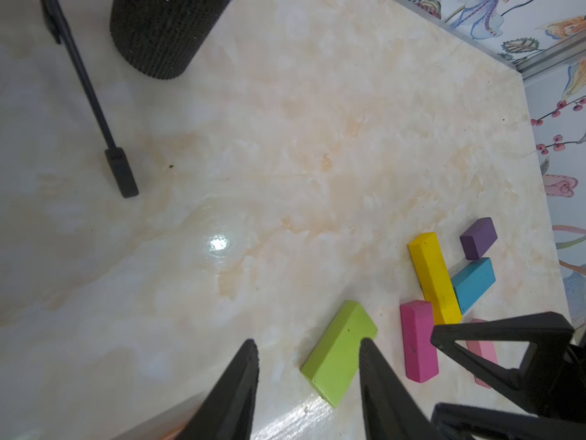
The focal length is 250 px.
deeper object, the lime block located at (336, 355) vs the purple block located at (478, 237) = The purple block
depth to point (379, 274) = 21.8 cm
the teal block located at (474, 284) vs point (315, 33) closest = Point (315, 33)
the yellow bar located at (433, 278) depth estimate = 23.1 cm
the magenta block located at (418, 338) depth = 21.0 cm
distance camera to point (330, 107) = 21.2 cm
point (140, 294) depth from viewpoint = 13.5 cm
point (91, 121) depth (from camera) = 13.3 cm
